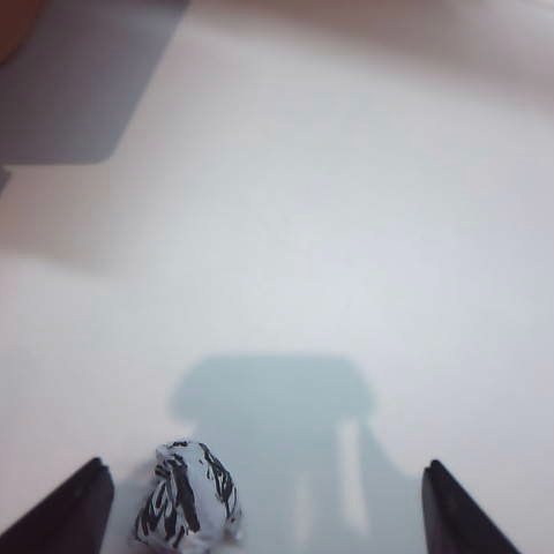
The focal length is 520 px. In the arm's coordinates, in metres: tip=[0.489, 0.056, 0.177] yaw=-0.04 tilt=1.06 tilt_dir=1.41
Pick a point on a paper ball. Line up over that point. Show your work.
Paper ball: pixel (187, 498)
Spot straight below the gripper: (229, 520)
Offset right in the image: about -0.016 m
Offset up in the image: about 0.007 m
Image right, in the arm's axes = (cos(yaw), sin(yaw)) = (cos(-0.04), sin(-0.04)) = (0.999, -0.040)
Image up, in the arm's axes = (-sin(yaw), cos(yaw)) = (0.040, 0.999)
Move = offset right * image right + offset up * image up = -0.016 * (0.999, -0.040) + 0.007 * (0.040, 0.999) = (-0.016, 0.008) m
New position = tip + move = (0.489, 0.056) + (-0.016, 0.008) = (0.473, 0.064) m
Length of the move = sqrt((-0.016)^2 + 0.008^2) = 0.018 m
Lined up before the move (within 0.02 m)? 0.018 < 0.02, so yes
